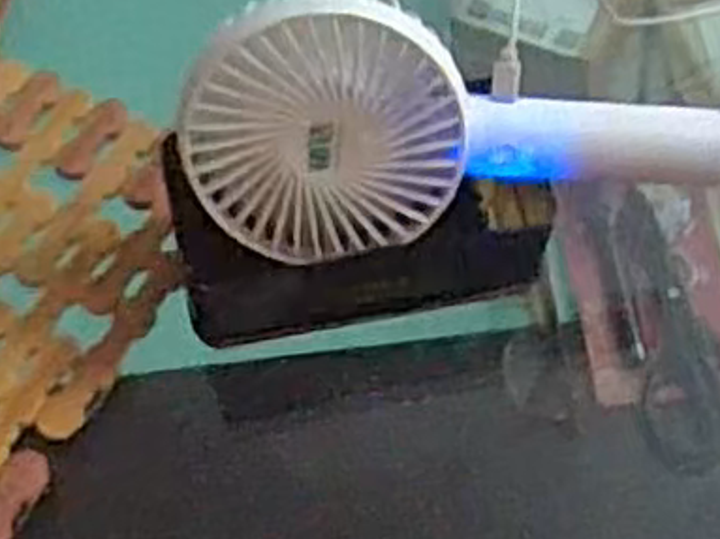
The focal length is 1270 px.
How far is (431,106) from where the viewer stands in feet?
1.47

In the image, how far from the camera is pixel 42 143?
571mm

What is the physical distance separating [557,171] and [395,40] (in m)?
0.08

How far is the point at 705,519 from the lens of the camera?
68.6 cm

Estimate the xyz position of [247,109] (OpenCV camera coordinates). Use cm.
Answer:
(-3.9, -5.6, 44.8)

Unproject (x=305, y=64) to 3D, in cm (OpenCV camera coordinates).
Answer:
(-1.9, -7.1, 43.9)

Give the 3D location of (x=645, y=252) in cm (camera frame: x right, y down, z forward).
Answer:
(16.5, -1.0, 72.7)

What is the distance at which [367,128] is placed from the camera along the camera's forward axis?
452mm

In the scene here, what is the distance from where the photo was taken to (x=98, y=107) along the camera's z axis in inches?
22.95

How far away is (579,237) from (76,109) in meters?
0.31

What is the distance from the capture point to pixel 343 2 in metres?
0.44

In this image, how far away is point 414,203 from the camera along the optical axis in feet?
1.54

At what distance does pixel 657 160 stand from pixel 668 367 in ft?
0.82

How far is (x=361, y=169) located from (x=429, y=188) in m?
0.03

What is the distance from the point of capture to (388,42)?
17.22 inches

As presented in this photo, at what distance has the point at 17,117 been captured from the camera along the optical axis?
577mm

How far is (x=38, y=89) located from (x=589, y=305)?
0.33 m
